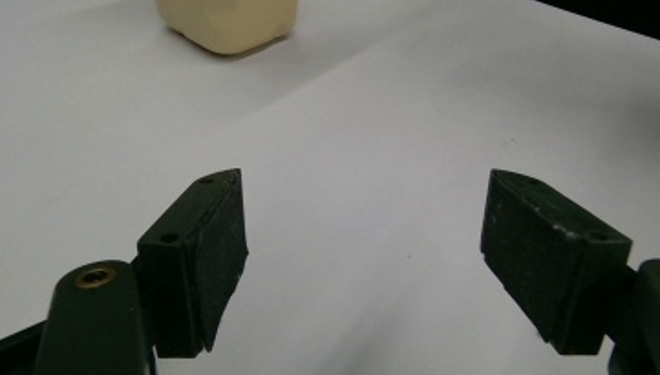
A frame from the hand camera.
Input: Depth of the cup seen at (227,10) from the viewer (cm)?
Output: About 25.2 cm
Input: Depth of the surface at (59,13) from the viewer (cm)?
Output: About 29.8 cm
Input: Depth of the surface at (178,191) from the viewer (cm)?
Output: About 19.3 cm
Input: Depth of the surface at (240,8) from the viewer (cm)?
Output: About 25.5 cm
